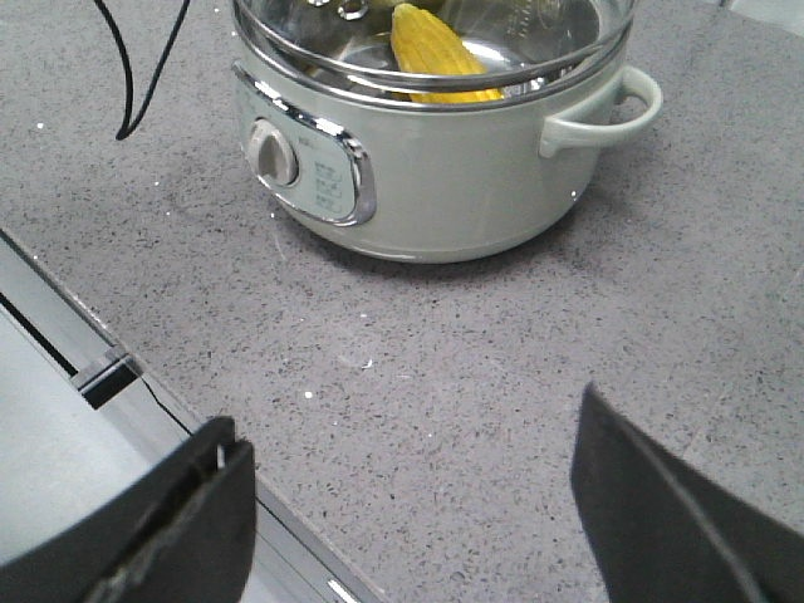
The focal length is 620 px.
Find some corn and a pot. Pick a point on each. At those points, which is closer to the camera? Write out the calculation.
Corn: at (434, 57), depth ≈ 40.5 cm
Pot: at (427, 165), depth ≈ 32.5 cm
Comparison: 32.5 < 40.5
Answer: pot
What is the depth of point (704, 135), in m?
0.507
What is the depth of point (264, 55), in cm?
33.2
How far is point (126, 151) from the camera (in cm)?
48.5
